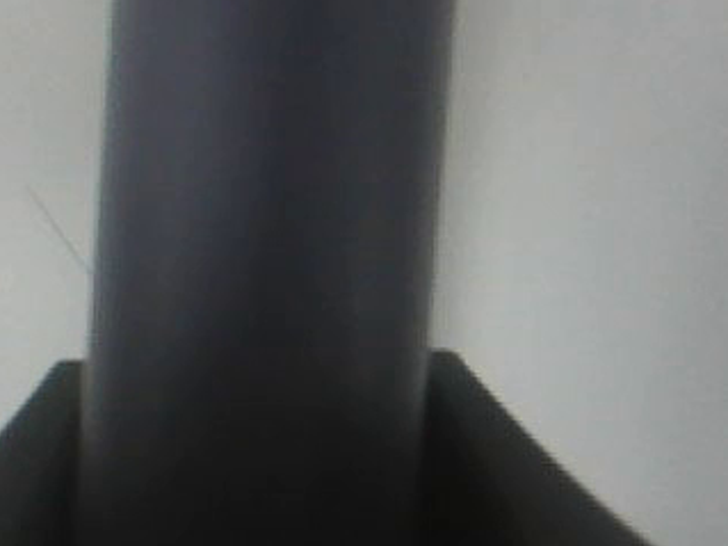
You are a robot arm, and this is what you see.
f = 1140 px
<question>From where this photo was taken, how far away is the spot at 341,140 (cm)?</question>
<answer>Close to 8.8 cm.</answer>
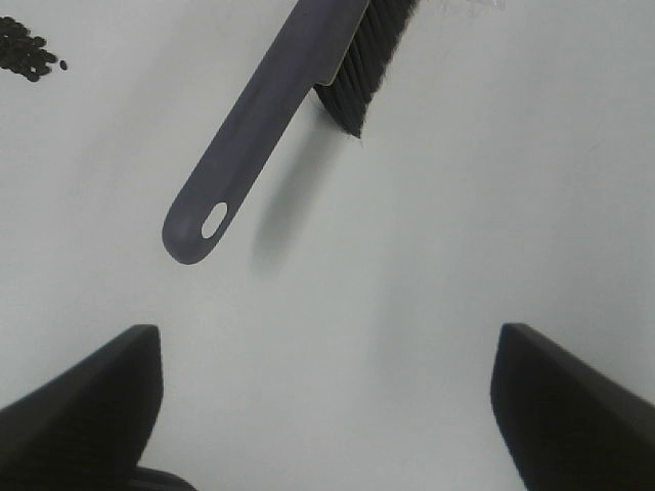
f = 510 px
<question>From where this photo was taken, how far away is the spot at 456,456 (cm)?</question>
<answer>Close to 36.6 cm.</answer>
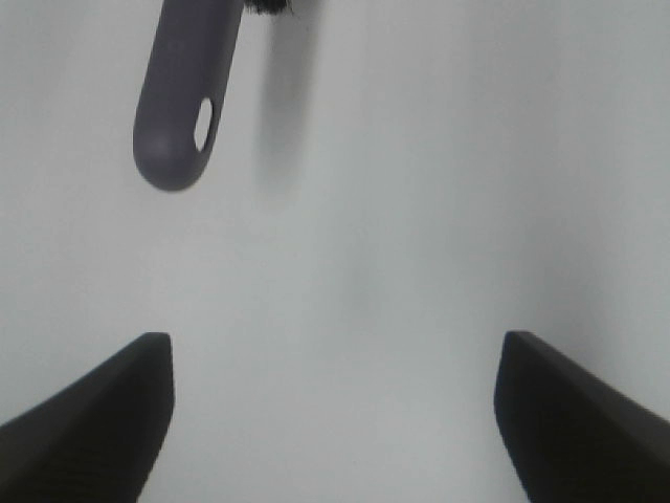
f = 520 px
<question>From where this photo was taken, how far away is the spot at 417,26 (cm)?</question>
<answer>Close to 34.6 cm.</answer>
